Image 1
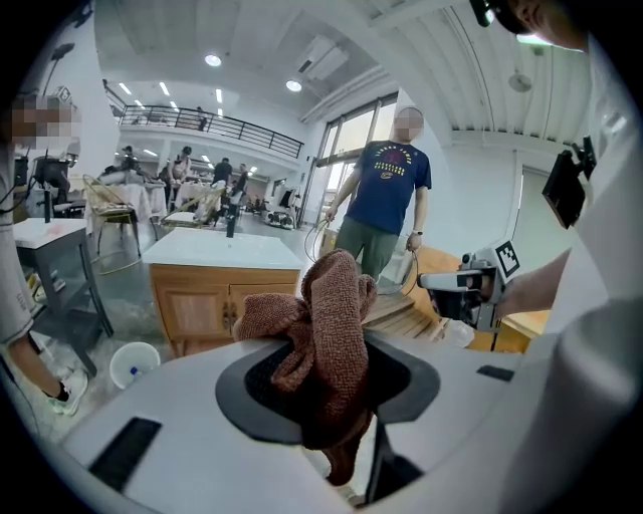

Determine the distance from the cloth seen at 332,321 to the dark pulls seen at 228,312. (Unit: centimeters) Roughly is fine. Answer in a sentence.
In the real scene, the cloth seen at 332,321 and the dark pulls seen at 228,312 are separated by 65 cm, point to point.
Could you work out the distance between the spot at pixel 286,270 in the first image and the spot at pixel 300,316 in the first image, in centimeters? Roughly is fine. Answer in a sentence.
The direct distance between the spot at pixel 286,270 in the first image and the spot at pixel 300,316 in the first image works out to 55 cm.
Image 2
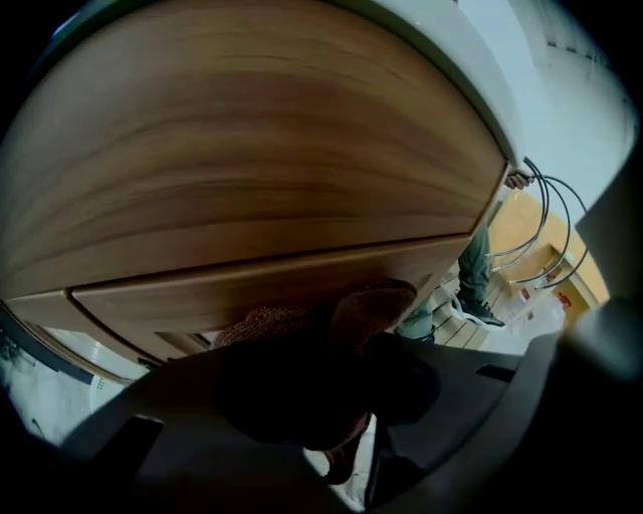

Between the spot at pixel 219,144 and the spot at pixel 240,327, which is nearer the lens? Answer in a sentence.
Weighing the spot at pixel 240,327 against the spot at pixel 219,144 for camera distance, the nearer is the spot at pixel 219,144.
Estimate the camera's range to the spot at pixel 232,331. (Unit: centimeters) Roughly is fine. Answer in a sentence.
The camera is separated from the spot at pixel 232,331 by 8 cm.
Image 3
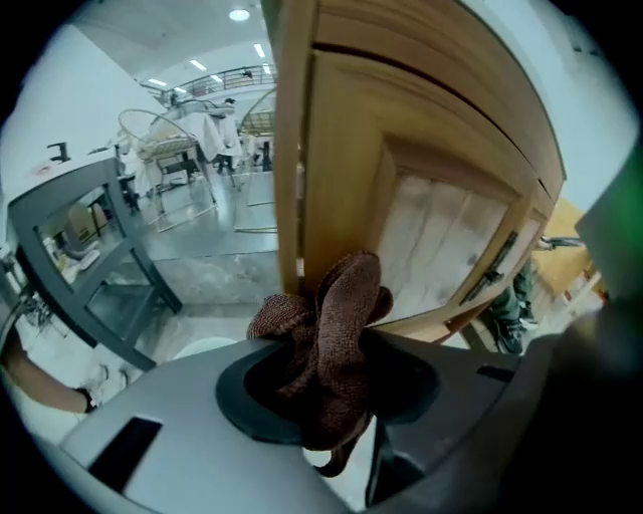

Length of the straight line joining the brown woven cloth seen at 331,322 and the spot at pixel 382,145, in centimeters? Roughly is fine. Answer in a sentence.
A string stretched from the brown woven cloth seen at 331,322 to the spot at pixel 382,145 would measure 11 cm.
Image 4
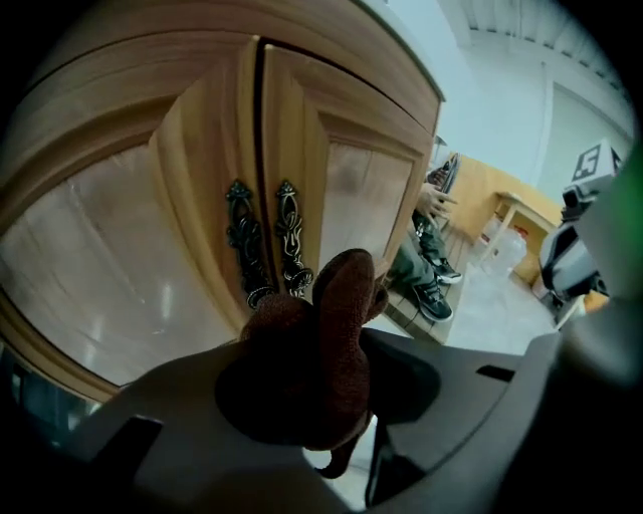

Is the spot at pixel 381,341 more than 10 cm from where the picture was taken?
no
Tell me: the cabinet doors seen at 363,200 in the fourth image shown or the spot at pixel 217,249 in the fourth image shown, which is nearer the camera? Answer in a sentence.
Measured from the camera, the closer of the cabinet doors seen at 363,200 in the fourth image shown and the spot at pixel 217,249 in the fourth image shown is the spot at pixel 217,249 in the fourth image shown.
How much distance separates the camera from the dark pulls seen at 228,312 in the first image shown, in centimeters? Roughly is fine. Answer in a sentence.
Along the camera's viewing axis, the dark pulls seen at 228,312 in the first image shown is 55 cm out.
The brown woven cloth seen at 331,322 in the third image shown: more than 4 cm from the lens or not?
yes
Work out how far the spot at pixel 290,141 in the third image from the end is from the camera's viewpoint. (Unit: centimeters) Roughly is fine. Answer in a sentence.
The estimated depth of the spot at pixel 290,141 in the third image from the end from the camera is 4 cm.
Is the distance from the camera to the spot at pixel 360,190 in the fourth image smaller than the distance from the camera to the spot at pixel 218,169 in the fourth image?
no
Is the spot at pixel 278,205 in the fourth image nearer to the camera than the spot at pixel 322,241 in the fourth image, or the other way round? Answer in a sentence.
Depth-wise, of the spot at pixel 322,241 in the fourth image and the spot at pixel 278,205 in the fourth image, the nearer is the spot at pixel 278,205 in the fourth image.
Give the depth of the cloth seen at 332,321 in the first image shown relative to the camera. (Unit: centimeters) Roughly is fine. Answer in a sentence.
The picture puts the cloth seen at 332,321 in the first image shown at a depth of 8 cm.
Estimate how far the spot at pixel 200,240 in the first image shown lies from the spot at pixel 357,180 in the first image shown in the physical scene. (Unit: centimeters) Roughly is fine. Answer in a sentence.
Measured point to point, the spot at pixel 357,180 in the first image shown and the spot at pixel 200,240 in the first image shown are 104 cm apart.
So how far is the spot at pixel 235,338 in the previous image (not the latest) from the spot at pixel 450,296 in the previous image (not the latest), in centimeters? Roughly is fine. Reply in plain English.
Straight-line distance, the spot at pixel 235,338 in the previous image (not the latest) to the spot at pixel 450,296 in the previous image (not the latest): 67 cm.
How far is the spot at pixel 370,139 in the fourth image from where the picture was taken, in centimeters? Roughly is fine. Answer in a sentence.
The picture puts the spot at pixel 370,139 in the fourth image at a depth of 11 cm.
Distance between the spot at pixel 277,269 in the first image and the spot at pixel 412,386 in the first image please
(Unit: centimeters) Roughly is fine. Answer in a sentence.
Between the spot at pixel 277,269 in the first image and the spot at pixel 412,386 in the first image, the distance is 60 cm.
